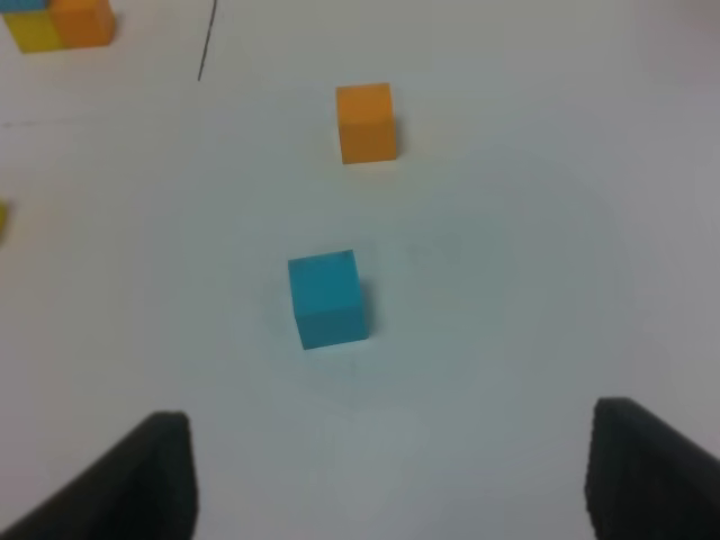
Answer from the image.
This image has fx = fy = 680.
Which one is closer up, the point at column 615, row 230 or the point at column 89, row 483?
the point at column 89, row 483
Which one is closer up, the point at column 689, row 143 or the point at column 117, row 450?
the point at column 117, row 450
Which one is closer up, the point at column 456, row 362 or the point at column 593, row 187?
the point at column 456, row 362
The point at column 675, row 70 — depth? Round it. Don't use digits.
fifty-four centimetres
